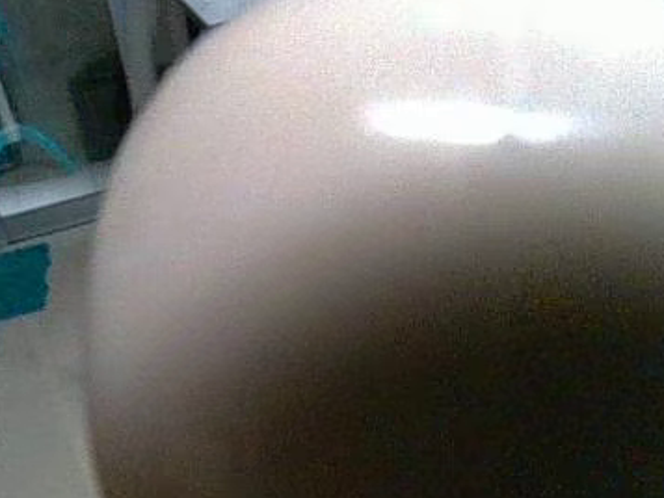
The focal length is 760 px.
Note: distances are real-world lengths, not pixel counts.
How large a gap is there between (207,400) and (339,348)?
12 mm

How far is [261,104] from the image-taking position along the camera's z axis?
6.2 centimetres

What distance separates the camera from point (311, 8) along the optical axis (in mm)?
66

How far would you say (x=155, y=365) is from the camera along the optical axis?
0.198 ft

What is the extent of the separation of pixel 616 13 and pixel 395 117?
0.79 inches

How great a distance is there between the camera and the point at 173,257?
0.195ft

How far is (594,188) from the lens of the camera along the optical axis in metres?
0.056

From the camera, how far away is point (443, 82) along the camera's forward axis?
0.060 meters

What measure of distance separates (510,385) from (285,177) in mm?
23

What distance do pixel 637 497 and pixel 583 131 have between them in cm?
2.9

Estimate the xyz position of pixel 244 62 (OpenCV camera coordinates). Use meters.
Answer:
(-0.007, -0.015, 0.061)

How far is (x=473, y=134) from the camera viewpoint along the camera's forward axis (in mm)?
57

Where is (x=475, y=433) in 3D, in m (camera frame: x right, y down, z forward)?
(0.010, 0.014, 0.056)

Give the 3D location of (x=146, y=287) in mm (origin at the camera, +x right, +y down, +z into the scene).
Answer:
(-15, 3, 60)

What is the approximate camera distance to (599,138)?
58mm

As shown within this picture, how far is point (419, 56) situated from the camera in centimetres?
6.1

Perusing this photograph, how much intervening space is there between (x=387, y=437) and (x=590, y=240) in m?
0.020
